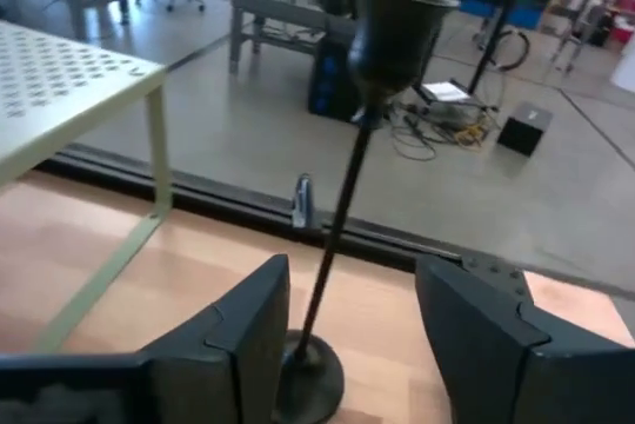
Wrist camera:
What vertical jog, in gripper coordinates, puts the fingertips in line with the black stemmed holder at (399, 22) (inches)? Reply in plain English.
The up/down offset of the black stemmed holder at (399, 22) from the tool axis, in the gripper frame, is 2.7 in up.

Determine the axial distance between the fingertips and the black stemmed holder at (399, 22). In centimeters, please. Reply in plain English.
Along the gripper's pointing direction, the black stemmed holder at (399, 22) lies ahead of the fingertips by 2.7 cm.

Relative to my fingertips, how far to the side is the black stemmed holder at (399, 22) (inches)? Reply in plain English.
To be in line with the black stemmed holder at (399, 22), the fingertips should slide 0.4 in to the right.

